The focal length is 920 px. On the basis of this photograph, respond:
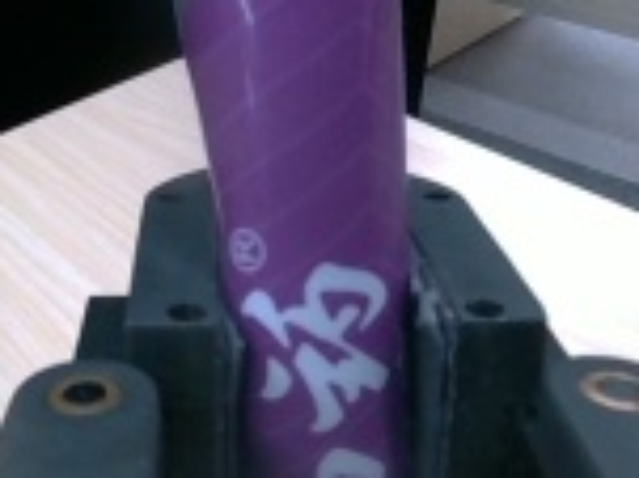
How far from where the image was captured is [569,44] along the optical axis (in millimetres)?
2241

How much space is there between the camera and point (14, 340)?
0.411m

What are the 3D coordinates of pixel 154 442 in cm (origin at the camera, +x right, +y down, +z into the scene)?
(-1.2, 1.4, 6.5)

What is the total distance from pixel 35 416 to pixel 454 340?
3.4 centimetres

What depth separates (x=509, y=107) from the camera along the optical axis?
201.9 centimetres

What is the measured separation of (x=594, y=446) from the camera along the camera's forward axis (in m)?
0.067

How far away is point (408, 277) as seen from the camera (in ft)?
0.286

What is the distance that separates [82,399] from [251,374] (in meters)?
0.017

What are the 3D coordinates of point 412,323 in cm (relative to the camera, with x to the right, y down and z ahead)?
(0.8, 0.8, 8.5)

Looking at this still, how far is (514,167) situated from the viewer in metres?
0.518

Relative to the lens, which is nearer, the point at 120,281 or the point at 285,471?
the point at 285,471

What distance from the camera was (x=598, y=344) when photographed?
0.397 m

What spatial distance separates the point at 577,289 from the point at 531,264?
0.026 m

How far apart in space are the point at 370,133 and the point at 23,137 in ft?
1.732

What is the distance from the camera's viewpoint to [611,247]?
45.4 cm

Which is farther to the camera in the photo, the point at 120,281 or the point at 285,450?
the point at 120,281

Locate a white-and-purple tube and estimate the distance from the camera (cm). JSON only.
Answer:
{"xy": [298, 133], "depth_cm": 7.8}
